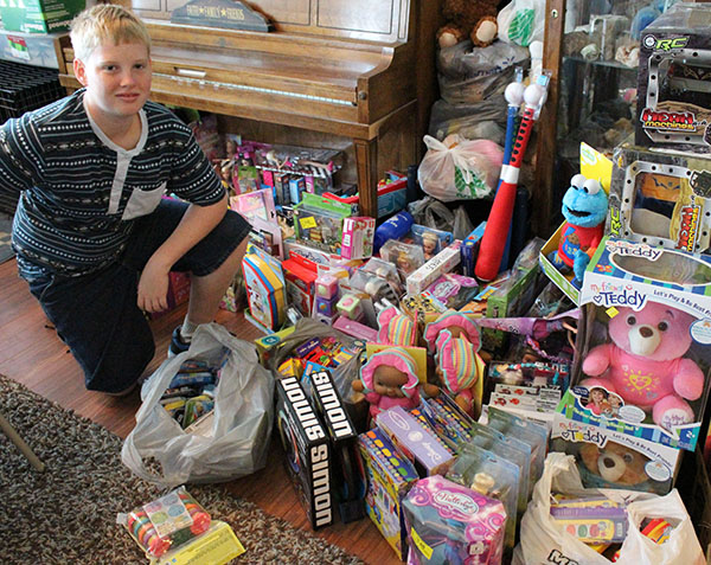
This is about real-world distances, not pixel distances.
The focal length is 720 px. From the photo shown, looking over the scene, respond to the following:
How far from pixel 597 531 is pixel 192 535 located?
0.90 metres

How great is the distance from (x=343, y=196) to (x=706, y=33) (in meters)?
1.52

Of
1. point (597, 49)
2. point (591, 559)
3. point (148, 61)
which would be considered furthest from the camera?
point (597, 49)

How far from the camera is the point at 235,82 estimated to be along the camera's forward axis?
246 cm

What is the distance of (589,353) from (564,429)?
0.61 feet

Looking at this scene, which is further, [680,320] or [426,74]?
[426,74]

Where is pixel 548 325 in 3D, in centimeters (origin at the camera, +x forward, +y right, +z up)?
(193, 52, -11)

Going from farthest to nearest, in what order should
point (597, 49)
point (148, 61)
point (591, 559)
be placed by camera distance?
point (597, 49)
point (148, 61)
point (591, 559)

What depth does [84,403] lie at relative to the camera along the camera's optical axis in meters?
2.12

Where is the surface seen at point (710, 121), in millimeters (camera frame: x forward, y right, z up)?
(1501, 738, 335)

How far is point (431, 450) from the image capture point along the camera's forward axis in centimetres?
158

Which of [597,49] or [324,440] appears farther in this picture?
[597,49]

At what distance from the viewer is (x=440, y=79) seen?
252cm

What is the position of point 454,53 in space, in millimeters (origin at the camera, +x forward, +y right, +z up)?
(2408, 330, 763)

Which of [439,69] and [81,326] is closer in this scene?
[81,326]

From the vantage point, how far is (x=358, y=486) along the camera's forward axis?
1.72 metres

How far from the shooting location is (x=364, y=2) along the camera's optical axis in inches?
94.6

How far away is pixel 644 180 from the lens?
1.65m

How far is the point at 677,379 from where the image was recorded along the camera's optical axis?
1.54 metres

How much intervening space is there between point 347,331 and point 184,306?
69cm

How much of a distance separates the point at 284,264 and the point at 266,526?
1.01 meters

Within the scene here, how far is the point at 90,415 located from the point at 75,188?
26.8 inches

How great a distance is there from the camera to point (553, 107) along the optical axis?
2205mm
